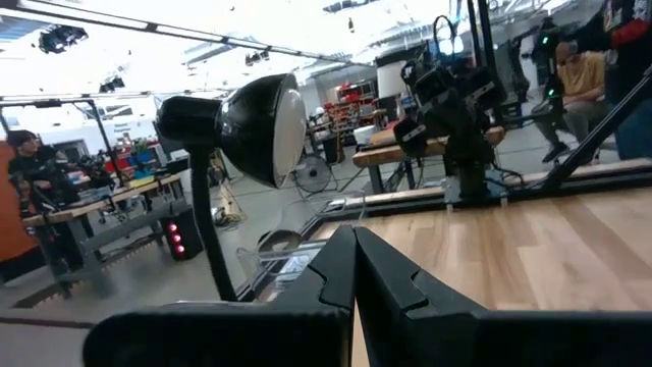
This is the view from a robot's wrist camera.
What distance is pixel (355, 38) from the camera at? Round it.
Around 5.32 metres.
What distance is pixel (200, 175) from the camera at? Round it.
Around 0.40 metres.
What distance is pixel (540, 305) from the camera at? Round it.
Around 0.38 metres.
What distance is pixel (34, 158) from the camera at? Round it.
Around 3.05 metres.
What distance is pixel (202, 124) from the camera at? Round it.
Around 0.36 metres.
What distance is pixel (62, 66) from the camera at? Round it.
Around 4.03 metres.
